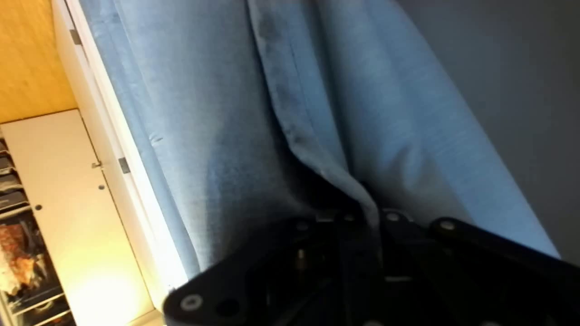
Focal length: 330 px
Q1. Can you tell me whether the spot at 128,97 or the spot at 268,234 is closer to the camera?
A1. The spot at 268,234.

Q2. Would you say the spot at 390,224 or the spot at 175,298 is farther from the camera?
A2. The spot at 390,224.

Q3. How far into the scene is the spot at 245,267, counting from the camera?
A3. Around 9.7 centimeters.

